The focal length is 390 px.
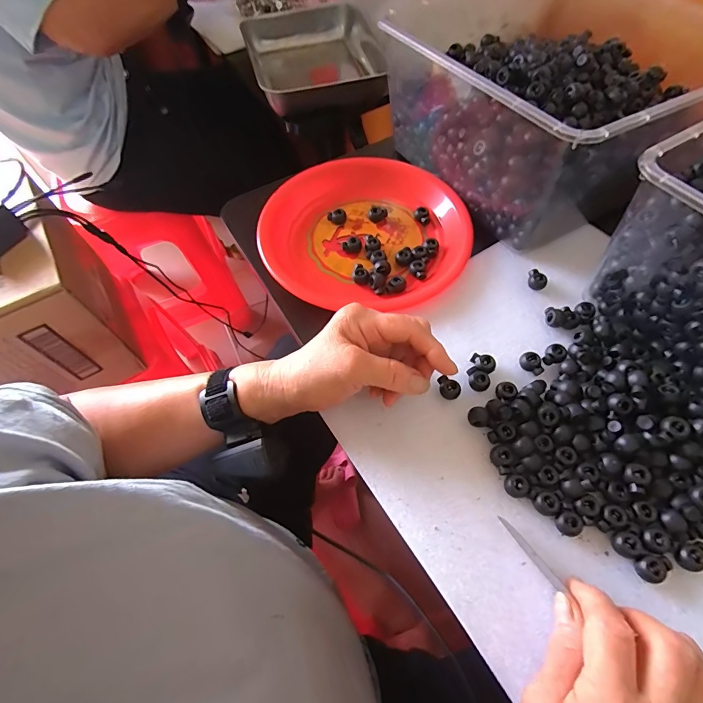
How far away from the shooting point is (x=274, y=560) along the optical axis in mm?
296

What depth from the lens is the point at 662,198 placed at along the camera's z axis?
1.006 feet

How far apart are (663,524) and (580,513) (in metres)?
0.056

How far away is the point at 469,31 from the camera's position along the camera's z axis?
1.990 feet

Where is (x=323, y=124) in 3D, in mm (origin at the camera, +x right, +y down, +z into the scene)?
(-45, -356, 604)

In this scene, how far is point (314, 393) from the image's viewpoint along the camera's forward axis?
29.1 cm

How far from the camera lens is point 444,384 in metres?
0.337

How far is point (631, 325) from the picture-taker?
359 mm

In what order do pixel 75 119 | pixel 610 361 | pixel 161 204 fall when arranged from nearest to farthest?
1. pixel 610 361
2. pixel 75 119
3. pixel 161 204

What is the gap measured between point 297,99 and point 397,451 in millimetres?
510

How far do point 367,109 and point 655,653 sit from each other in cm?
67.9

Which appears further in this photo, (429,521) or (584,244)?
(584,244)

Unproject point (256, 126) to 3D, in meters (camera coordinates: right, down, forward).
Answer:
(-0.207, -0.491, 0.842)

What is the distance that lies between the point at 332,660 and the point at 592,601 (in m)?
0.186

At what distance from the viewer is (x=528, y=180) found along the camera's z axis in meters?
0.377

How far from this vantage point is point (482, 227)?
1.452ft

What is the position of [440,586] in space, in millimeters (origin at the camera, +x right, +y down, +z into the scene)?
(62, 165, 271)

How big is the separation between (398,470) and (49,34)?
720 millimetres

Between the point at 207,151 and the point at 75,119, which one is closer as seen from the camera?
the point at 75,119

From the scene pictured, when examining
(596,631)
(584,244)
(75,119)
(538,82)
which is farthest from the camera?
(75,119)

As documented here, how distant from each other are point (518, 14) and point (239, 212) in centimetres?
54.8

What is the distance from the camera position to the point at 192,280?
1284 mm

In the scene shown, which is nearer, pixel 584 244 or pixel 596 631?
pixel 596 631
